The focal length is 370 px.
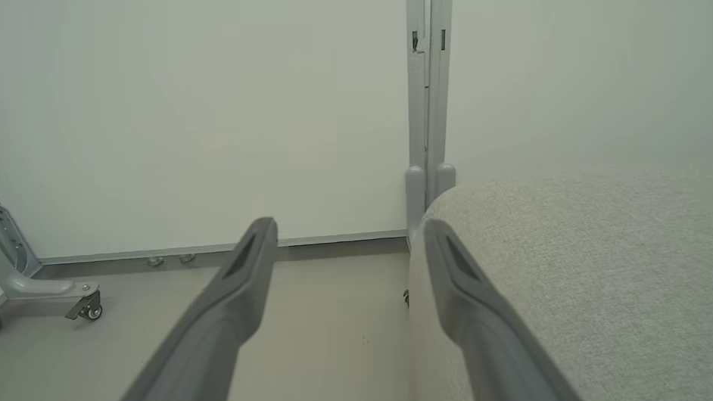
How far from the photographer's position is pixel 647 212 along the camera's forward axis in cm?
35.6

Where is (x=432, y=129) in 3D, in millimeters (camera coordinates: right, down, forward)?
(152, -144, 759)

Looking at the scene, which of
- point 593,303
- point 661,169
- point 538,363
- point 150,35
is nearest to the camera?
point 538,363

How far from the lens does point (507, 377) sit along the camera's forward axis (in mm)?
66

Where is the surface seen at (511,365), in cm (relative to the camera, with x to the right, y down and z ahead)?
(2.8, 3.0, 6.8)

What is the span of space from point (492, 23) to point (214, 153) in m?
0.591

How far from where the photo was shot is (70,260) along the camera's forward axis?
88.4cm

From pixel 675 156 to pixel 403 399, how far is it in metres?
0.746

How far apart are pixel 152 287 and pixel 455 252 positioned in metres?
0.961

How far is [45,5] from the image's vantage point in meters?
0.612

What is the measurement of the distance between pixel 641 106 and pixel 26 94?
1218 millimetres

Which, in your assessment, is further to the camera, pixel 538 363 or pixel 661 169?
pixel 661 169

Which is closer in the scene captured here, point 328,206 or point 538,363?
point 538,363

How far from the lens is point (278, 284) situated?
84.3cm

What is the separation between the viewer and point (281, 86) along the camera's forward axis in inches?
27.90

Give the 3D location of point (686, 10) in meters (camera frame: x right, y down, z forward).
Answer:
(0.587, -0.337, 0.659)

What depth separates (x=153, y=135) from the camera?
0.741m

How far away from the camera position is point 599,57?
2.285ft

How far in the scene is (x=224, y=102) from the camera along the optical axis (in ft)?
2.353

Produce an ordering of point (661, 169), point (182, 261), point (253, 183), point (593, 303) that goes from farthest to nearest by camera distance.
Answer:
point (182, 261)
point (253, 183)
point (661, 169)
point (593, 303)

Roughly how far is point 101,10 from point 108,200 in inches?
15.90

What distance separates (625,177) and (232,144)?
0.657 metres

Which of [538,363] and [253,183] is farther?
[253,183]
